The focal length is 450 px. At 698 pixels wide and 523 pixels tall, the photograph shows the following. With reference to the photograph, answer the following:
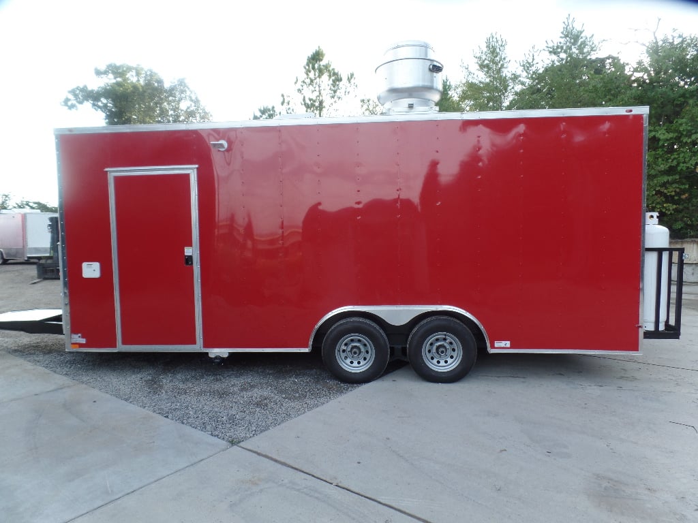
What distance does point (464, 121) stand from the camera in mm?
4914

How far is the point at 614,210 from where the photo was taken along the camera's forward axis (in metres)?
4.79

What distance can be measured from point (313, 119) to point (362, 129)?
56 centimetres

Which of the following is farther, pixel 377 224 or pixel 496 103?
pixel 496 103

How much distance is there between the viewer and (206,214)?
5.18 metres

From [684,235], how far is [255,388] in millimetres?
16396

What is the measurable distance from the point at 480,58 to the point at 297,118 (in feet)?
80.3

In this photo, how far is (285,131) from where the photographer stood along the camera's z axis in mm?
5078

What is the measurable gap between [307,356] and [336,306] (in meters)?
1.63

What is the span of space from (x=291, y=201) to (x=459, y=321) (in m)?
2.33

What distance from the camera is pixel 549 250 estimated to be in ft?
16.1

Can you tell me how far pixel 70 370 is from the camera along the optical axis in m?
5.95

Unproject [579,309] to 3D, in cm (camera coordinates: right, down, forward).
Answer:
(248, 52, 490)

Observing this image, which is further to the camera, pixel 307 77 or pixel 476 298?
pixel 307 77

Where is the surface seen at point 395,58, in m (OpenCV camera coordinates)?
(0.57, -2.52, 5.64)

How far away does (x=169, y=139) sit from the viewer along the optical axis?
16.9ft

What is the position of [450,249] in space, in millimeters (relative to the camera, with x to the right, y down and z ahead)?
(1114, -131, 5000)

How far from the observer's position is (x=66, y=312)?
5.38 meters

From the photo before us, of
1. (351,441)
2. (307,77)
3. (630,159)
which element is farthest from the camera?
(307,77)

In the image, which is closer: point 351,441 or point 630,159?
point 351,441

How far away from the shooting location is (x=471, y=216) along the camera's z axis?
497cm

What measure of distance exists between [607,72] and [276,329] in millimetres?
15853

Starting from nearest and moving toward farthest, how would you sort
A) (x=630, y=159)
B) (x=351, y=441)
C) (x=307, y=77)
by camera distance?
(x=351, y=441) < (x=630, y=159) < (x=307, y=77)
